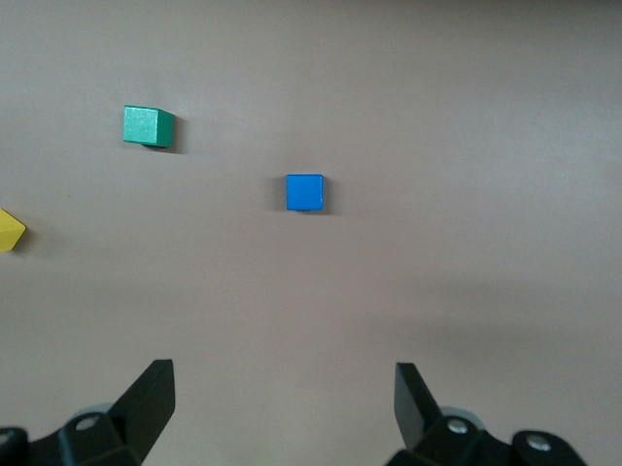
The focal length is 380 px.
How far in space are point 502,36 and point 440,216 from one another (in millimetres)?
269

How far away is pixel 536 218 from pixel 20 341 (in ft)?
2.784

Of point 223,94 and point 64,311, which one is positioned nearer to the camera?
point 223,94

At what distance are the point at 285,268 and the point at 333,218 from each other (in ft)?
0.354

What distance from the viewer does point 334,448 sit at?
62.6 cm

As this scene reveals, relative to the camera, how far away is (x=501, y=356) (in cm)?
59.5

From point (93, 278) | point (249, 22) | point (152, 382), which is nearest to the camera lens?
point (152, 382)

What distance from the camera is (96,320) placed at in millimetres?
609

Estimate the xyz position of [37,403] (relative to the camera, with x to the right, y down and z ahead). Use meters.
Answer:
(-0.468, 0.287, 0.632)

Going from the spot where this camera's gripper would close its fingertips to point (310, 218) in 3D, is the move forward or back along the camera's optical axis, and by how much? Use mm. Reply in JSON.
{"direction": "forward", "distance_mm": 412}

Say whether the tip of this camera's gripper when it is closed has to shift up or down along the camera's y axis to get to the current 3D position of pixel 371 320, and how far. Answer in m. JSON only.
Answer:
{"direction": "down", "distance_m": 0.077}

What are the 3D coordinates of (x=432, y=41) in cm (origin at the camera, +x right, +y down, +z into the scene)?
(17.1, -27.7, 53.4)

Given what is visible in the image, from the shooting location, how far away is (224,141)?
564 millimetres

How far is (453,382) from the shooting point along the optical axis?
603mm

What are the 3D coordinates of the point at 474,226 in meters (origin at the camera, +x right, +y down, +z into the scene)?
(0.245, -0.012, 0.569)

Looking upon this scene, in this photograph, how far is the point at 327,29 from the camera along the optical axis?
53.7cm

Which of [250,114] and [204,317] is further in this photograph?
[204,317]

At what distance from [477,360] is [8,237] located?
0.748 metres

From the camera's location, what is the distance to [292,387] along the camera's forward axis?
0.614 m

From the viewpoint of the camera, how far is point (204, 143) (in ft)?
1.855

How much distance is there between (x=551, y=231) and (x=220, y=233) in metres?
0.506

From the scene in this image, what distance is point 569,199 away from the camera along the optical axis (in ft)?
1.832

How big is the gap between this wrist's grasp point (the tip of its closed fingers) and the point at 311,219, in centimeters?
42.0

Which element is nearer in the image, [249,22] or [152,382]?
[152,382]

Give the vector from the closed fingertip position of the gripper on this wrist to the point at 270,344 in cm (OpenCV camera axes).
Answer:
(-5.8, 11.7, 44.1)

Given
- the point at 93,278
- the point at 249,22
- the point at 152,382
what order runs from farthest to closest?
1. the point at 93,278
2. the point at 249,22
3. the point at 152,382

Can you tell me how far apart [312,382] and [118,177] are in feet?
1.465
